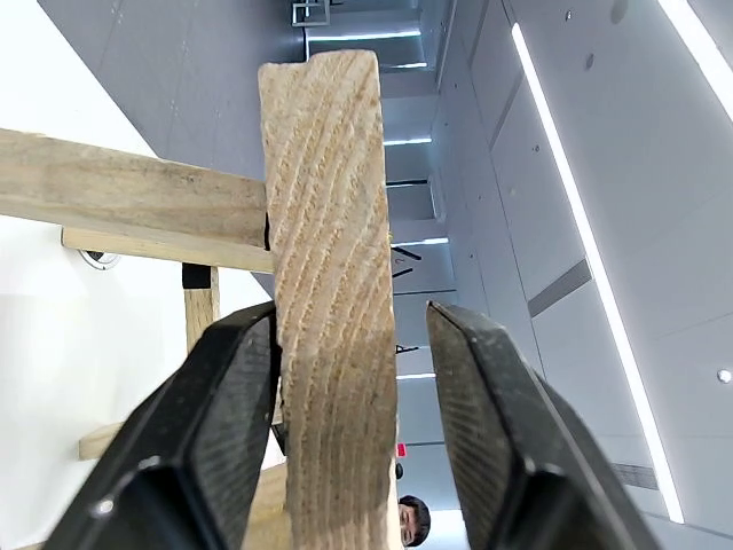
How far from the camera would you say the spot at pixel column 326, row 57 is? Use inches. -> ~3.5 in.
Check whether the spot at pixel column 71, row 380 lies at a greater depth than the spot at pixel column 380, row 284. Yes or no? -> Yes.
Check whether the distance from the camera to the spot at pixel column 32, row 241 exceeds 16 in. Yes or no? -> No.
Estimate the distance from the camera to the spot at pixel column 117, row 181. Use inches. -> ~3.6 in.
How much distance separates the camera from the spot at pixel column 338, row 380? Use inches. -> ~3.2 in.
Tell me the distance from the viewpoint to the spot at pixel column 312, row 340. Use inches. -> ~3.2 in.
What's the straight distance from the spot at pixel column 71, row 380 over to the spot at pixel column 312, row 340? Use inches. -> ~12.0 in.
